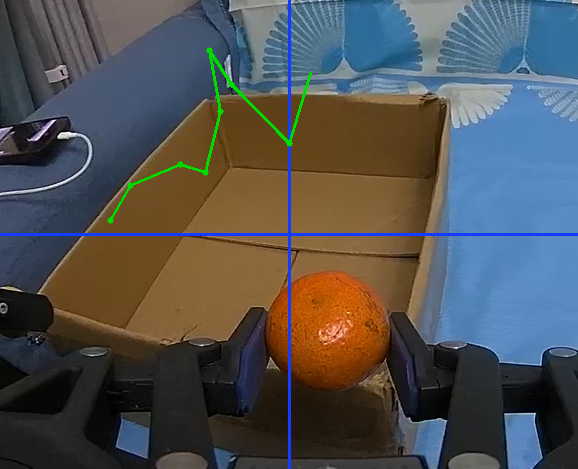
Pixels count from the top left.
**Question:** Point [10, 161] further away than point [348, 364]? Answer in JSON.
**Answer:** {"answer": true}

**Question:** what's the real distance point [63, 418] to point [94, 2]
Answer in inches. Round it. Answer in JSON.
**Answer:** {"answer_in": 51}

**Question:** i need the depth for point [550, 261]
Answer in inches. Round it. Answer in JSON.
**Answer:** {"answer_in": 17}

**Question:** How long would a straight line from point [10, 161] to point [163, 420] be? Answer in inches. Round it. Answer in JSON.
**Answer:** {"answer_in": 20}

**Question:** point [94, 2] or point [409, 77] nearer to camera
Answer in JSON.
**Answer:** {"answer": "point [409, 77]"}

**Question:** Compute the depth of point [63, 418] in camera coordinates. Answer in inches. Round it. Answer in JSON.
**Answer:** {"answer_in": 3}

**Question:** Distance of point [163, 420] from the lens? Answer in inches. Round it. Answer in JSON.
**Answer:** {"answer_in": 3}

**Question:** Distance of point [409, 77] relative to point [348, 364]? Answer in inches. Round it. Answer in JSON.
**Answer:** {"answer_in": 29}

